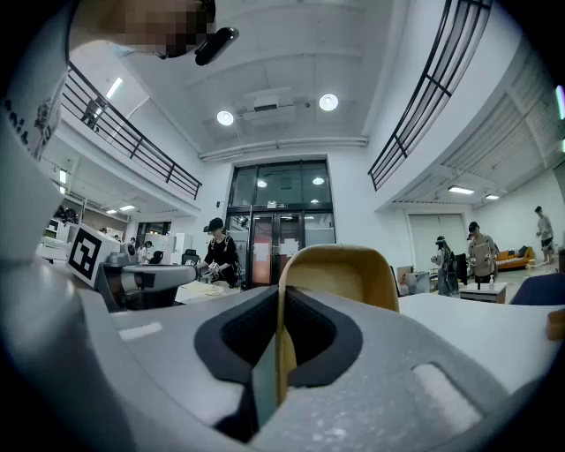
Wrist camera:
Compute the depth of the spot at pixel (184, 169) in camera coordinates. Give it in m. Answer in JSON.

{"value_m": 3.85}

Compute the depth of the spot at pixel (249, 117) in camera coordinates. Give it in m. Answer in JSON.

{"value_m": 3.49}

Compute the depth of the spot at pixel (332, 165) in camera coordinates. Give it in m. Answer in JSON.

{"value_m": 3.97}

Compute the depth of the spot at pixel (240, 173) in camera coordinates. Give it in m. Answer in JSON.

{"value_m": 4.92}

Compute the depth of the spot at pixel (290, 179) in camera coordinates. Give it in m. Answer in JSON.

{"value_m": 4.48}

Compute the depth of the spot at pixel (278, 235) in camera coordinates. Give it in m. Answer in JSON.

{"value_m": 3.97}

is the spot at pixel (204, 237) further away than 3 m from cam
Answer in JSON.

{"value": true}

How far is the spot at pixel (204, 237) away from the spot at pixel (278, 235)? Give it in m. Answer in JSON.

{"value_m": 2.46}

